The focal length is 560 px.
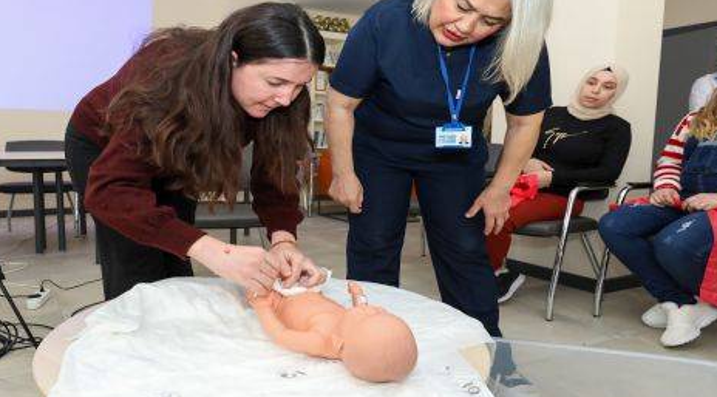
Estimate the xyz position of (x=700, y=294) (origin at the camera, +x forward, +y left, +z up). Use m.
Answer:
(2.19, -1.25, -0.35)

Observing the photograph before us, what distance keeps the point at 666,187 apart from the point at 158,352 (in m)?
2.28

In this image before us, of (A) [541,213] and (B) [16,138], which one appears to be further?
(B) [16,138]

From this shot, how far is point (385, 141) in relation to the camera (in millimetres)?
1554

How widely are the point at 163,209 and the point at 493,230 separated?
39.0 inches

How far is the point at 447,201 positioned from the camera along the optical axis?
1565 millimetres

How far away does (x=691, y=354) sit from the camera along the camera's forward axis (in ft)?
7.28

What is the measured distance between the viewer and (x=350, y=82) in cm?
144

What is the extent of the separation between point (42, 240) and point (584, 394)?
3405 mm

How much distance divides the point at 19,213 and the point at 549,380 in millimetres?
5209

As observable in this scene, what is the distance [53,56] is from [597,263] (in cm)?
499

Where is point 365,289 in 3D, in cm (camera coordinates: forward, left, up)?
(124, -1, -20)

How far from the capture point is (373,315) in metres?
0.88

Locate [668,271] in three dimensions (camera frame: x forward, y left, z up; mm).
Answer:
(2313, -1197, -279)

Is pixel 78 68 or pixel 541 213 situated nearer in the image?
pixel 541 213

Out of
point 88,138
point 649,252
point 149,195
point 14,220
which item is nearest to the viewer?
point 149,195

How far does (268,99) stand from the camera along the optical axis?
107cm

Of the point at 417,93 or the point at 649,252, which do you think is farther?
the point at 649,252

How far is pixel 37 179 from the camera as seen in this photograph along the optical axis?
3609mm

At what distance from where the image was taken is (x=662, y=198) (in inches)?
95.6

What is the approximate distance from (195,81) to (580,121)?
220 cm

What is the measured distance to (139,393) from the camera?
0.78 metres

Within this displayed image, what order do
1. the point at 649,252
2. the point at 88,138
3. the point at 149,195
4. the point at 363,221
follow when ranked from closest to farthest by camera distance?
the point at 149,195, the point at 88,138, the point at 363,221, the point at 649,252
